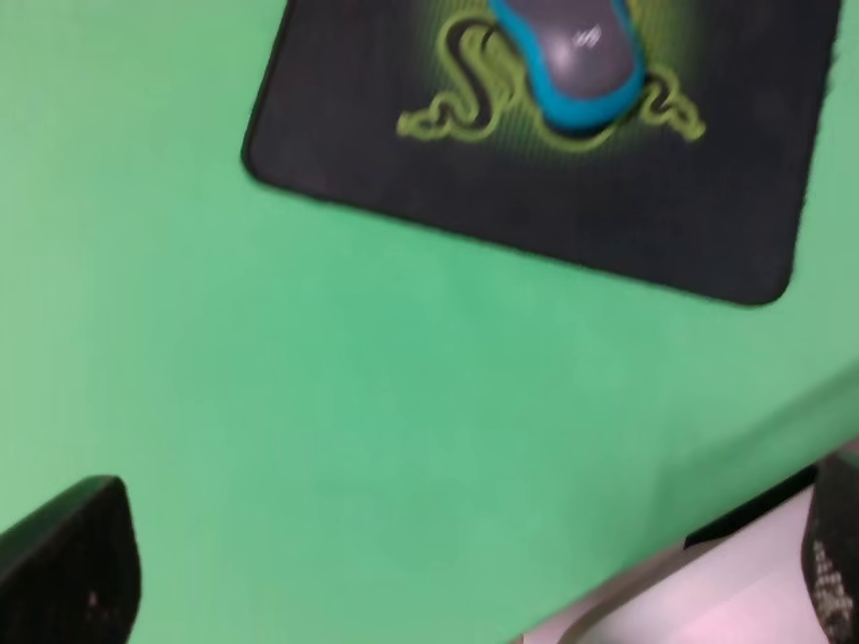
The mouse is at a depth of 380 mm.
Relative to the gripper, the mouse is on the right.
